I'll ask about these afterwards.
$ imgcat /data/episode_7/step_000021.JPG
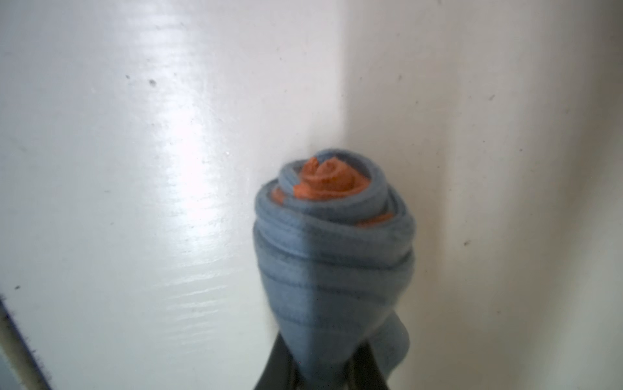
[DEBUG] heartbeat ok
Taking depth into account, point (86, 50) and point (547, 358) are 327 millimetres apart.
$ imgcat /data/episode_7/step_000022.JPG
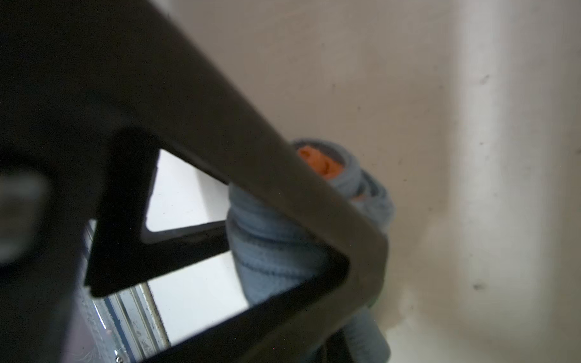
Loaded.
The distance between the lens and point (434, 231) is 85 millimetres.
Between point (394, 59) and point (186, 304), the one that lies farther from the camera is point (186, 304).
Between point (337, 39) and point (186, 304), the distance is 194 millimetres.
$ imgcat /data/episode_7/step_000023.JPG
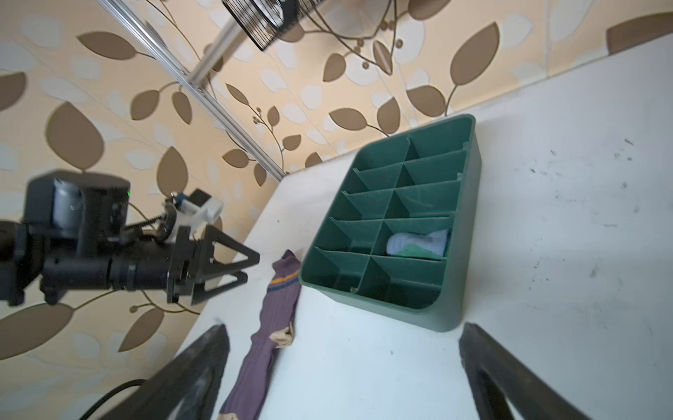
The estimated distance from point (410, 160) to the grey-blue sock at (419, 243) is 191 millimetres.
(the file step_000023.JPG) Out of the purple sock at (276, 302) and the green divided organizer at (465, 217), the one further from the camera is the purple sock.
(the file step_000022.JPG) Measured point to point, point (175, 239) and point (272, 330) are 67 millimetres apart.
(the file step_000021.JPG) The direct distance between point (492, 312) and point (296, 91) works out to 178 millimetres.
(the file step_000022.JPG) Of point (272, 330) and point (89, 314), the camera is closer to point (272, 330).
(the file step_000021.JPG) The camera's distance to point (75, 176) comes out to 82 millimetres.
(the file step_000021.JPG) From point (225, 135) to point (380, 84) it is 67 millimetres.
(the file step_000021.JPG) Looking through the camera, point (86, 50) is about 73 millimetres away.
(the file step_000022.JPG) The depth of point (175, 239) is 87 millimetres.
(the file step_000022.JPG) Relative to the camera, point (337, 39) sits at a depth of 79 millimetres.
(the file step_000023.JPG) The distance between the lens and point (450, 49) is 483 millimetres.
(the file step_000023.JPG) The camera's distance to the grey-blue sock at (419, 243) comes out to 309 millimetres.
